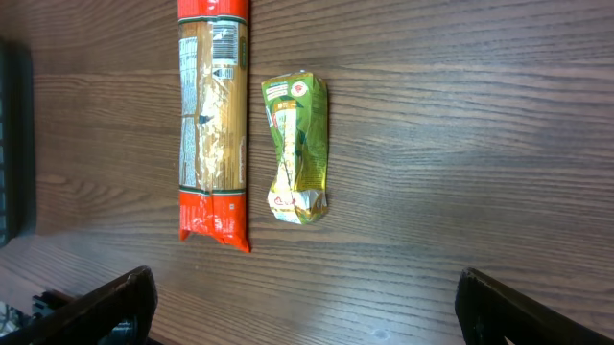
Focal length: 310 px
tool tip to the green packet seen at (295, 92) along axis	0.21 metres
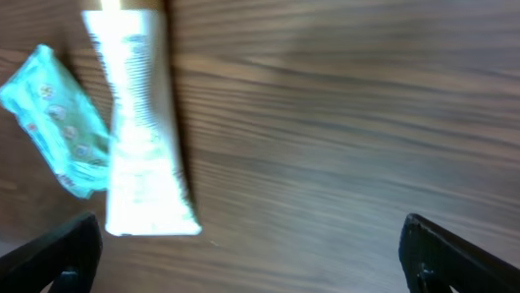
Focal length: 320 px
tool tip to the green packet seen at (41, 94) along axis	0.16 metres
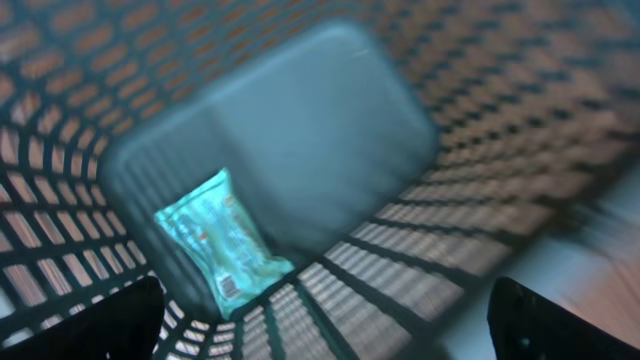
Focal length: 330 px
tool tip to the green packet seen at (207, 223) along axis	0.21 metres
